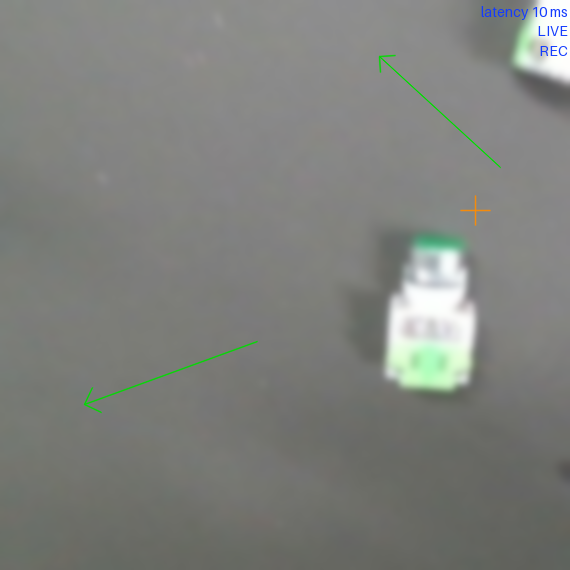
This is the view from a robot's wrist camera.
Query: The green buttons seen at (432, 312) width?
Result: Approximately 3.6 cm.
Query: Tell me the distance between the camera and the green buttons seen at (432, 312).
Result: Approximately 37.8 cm.
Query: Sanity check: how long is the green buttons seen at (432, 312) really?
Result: Approximately 6.6 cm.
